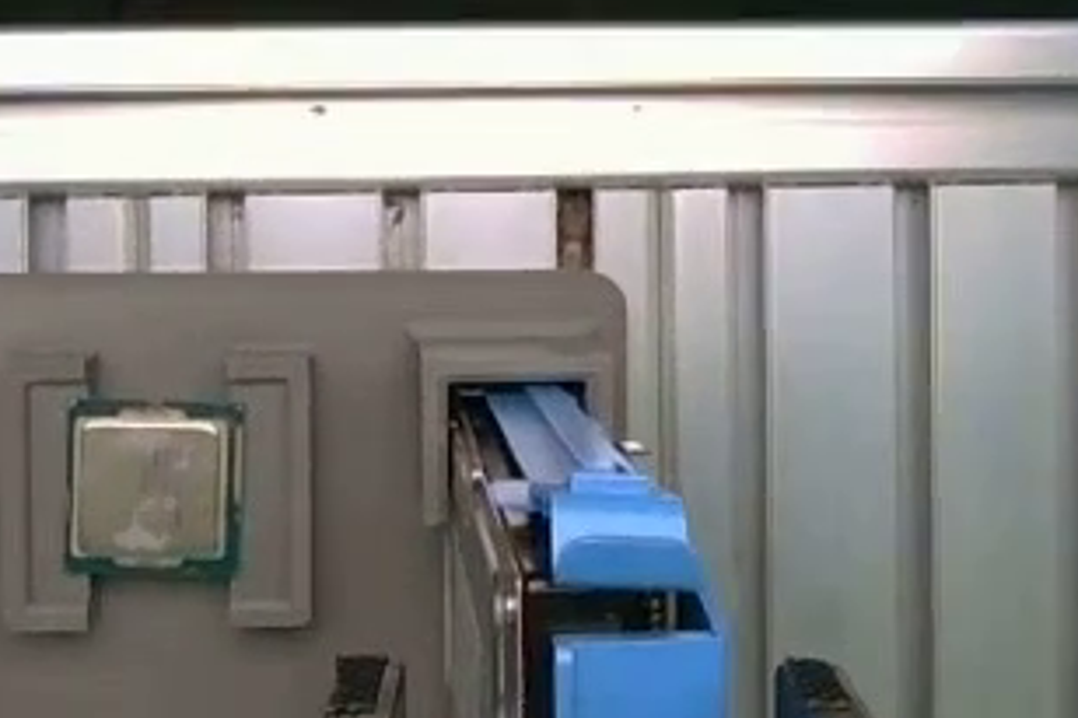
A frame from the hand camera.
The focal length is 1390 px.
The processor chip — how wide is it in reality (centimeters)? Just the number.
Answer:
3.4
